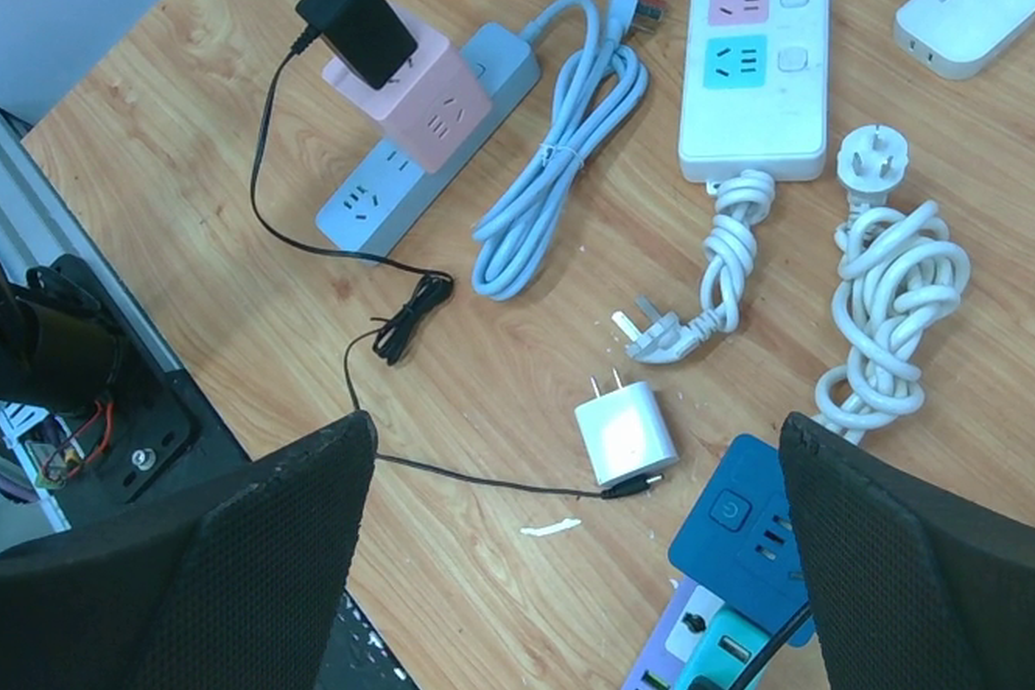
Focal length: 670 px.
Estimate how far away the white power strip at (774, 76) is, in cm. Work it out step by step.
Physical size ≈ 7.7 cm
Edges: (684, 75), (826, 77)
Size in the image = √((826 - 684)² + (77 - 75)²) = 142 px
Distance from the camera = focal length × physical size / size in the image = 670 × 7.7 / 142 = 36.3 cm
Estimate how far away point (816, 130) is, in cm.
35.3
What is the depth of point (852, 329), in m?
0.311
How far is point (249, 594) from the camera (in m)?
0.096
